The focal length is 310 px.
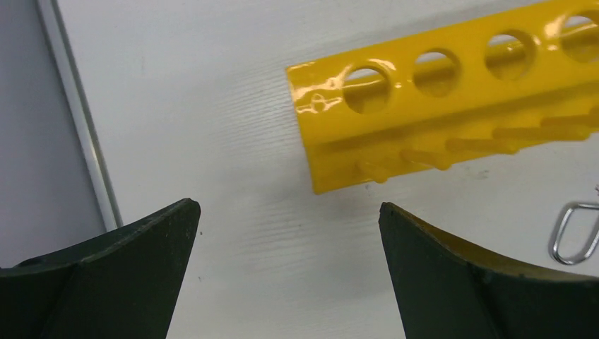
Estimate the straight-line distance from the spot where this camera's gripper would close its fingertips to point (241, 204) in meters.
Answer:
0.102

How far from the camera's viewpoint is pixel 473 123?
21.0 cm

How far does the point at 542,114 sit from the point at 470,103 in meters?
0.113

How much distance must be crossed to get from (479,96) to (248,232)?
0.182 meters

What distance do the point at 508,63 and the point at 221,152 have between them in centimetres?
19.0

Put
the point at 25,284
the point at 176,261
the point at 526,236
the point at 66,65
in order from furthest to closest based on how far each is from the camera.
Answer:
the point at 66,65
the point at 526,236
the point at 176,261
the point at 25,284

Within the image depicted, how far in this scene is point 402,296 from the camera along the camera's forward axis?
4.60 inches

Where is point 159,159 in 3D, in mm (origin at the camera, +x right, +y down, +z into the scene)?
(-111, -11, 245)

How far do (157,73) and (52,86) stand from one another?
4.51 inches

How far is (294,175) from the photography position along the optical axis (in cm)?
23.8

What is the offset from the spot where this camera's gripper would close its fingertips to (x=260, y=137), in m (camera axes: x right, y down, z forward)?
(-0.024, -0.045, 0.087)

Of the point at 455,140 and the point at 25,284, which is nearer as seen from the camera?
the point at 25,284

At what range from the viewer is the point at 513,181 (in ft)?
0.740

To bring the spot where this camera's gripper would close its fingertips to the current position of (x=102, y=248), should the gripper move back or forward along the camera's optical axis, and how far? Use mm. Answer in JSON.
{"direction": "back", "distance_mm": 65}

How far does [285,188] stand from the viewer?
0.239 meters

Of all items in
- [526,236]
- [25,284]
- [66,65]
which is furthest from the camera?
[66,65]

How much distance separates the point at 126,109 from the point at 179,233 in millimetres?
163

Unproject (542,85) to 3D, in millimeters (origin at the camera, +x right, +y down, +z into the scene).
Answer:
(108, -39, 133)

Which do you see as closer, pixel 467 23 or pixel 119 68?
pixel 467 23

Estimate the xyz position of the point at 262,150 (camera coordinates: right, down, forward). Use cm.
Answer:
(-2.7, -1.8, 23.8)

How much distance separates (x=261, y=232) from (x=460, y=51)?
0.592 feet

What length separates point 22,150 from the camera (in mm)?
240

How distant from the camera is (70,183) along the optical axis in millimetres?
276

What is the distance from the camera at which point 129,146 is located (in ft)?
0.807

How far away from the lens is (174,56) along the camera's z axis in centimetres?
23.5

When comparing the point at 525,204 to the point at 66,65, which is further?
the point at 66,65

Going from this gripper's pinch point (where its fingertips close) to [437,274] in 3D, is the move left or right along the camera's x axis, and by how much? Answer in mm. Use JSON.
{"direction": "right", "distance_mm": 45}
